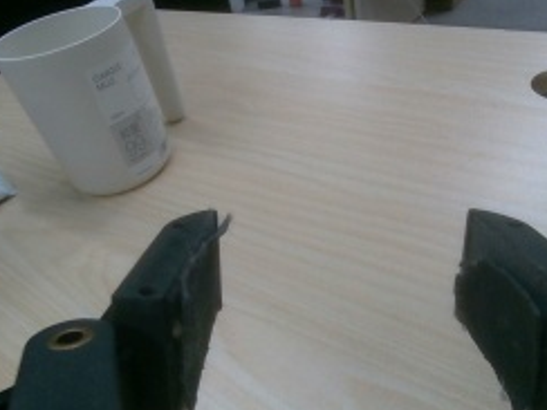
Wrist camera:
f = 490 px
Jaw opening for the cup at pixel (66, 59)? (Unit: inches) Best guess: 2.8 inches.
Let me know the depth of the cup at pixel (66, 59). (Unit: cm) It's roughly 25.2 centimeters from the lens.
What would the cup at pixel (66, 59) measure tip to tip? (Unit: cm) It measures roughly 11.7 centimeters.
